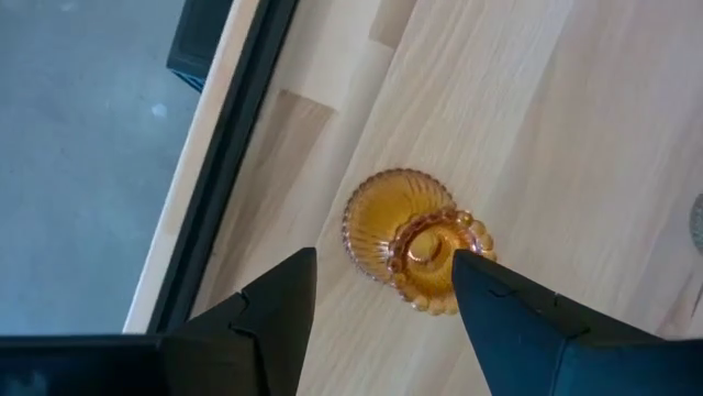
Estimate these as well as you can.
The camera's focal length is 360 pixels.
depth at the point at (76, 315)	1.08 meters
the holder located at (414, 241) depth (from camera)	0.13 meters
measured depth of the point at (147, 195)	1.07 meters
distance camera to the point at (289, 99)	0.25 meters
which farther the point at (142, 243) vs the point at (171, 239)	the point at (142, 243)
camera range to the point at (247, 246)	0.25 meters
